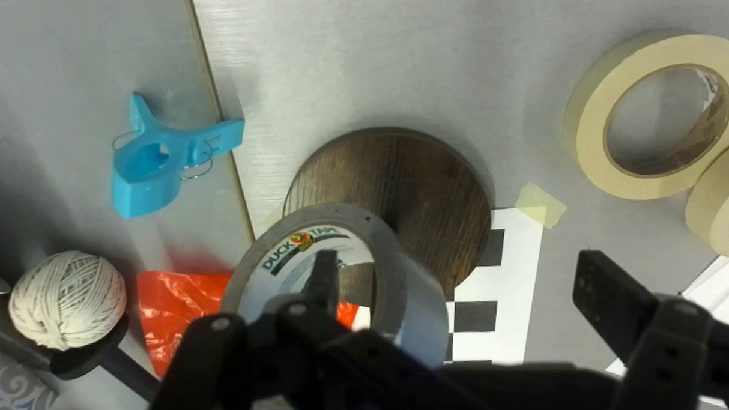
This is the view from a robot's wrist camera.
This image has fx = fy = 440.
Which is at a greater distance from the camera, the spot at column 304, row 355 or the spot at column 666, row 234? The spot at column 666, row 234
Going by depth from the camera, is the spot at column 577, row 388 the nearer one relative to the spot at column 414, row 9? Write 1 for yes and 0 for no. 1
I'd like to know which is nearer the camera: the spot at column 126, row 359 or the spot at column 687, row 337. The spot at column 687, row 337
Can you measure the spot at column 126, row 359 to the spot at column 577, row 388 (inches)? 17.7 inches
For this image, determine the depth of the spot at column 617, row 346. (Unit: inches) 5.2 inches
